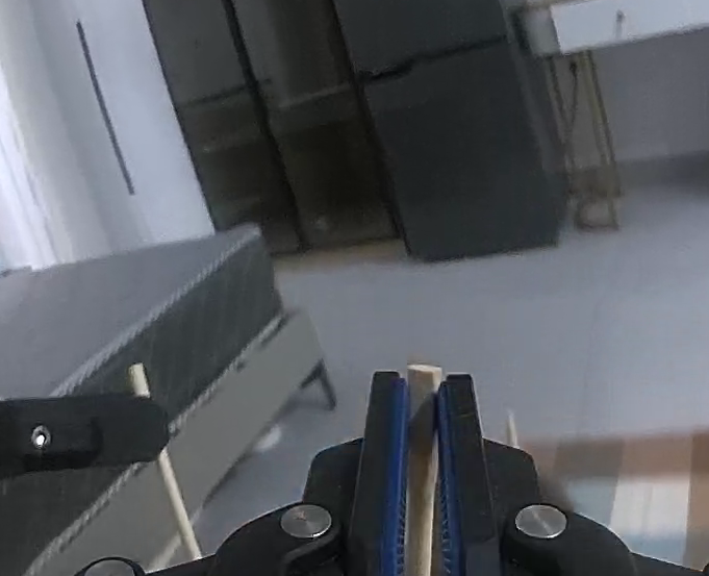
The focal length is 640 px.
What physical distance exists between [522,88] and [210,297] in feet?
3.535

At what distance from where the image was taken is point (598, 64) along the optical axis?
2039 millimetres

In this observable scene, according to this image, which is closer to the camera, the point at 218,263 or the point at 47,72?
the point at 218,263

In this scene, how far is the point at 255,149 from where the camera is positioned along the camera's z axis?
225.2 centimetres

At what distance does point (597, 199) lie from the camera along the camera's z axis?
80.18 inches

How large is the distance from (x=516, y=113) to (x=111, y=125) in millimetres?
1685

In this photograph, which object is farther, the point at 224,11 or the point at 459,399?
the point at 224,11

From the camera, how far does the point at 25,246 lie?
2768 mm

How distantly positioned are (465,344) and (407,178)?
0.641m

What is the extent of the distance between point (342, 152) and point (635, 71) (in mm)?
1071

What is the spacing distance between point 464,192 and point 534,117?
311 millimetres

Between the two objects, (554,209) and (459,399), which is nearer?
(459,399)

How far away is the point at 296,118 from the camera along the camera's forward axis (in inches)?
83.72

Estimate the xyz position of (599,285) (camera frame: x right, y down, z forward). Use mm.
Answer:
(623, 2, 1560)

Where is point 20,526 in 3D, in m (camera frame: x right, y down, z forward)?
(-0.456, 0.328, 0.744)

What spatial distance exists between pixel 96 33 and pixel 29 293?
1.383 m

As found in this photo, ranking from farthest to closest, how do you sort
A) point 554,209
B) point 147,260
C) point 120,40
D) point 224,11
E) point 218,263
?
point 120,40 > point 224,11 > point 554,209 > point 147,260 > point 218,263

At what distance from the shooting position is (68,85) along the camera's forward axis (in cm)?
251.4

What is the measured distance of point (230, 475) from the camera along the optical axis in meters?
1.279

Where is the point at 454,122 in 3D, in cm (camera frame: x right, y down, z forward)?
(28.8, -47.9, 180.5)

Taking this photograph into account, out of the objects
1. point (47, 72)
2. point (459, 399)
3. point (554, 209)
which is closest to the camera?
point (459, 399)

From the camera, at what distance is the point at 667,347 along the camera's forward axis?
122.5 centimetres

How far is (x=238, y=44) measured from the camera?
2087mm
